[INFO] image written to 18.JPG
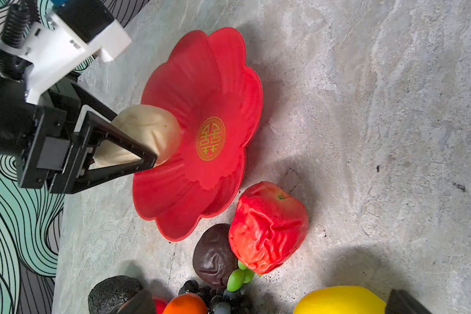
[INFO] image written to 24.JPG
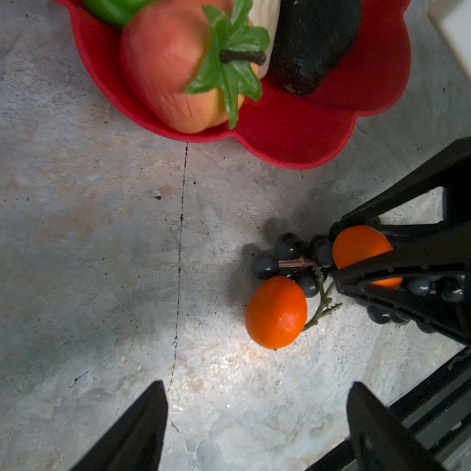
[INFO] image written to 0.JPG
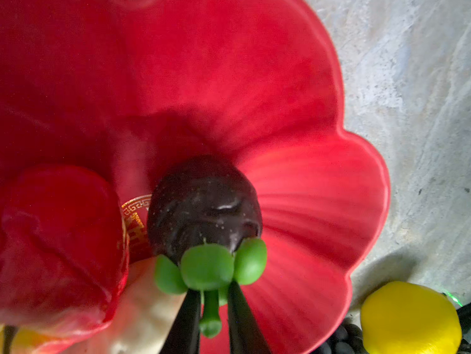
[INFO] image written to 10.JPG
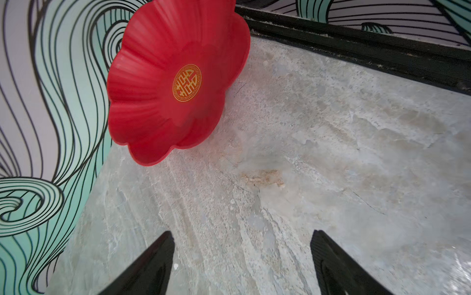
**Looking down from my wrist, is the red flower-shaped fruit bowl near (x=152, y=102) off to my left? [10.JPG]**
Yes

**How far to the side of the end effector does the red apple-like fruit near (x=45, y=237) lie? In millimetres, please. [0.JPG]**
Approximately 56 mm left.

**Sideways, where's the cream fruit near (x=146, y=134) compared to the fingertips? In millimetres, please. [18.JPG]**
Looks like 126 mm left.

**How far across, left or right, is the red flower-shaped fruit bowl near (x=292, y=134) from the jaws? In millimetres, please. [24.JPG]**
26 mm right.

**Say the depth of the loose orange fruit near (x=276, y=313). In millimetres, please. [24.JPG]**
Somewhere near 155 mm.

